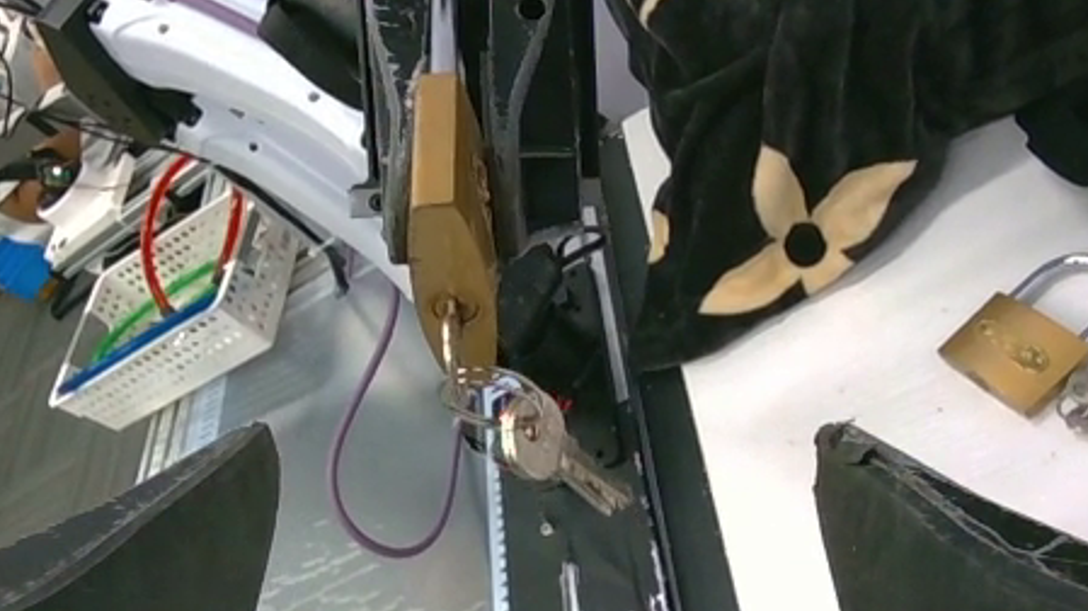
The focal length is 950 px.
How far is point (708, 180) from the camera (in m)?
0.618
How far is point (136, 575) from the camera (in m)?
0.097
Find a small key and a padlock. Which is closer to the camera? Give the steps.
Small key: pixel (527, 423), depth ≈ 20.0 cm
Padlock: pixel (1011, 350), depth ≈ 52.6 cm
Compare the depths: 20.0 < 52.6
Closer: small key
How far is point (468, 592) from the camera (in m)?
0.669
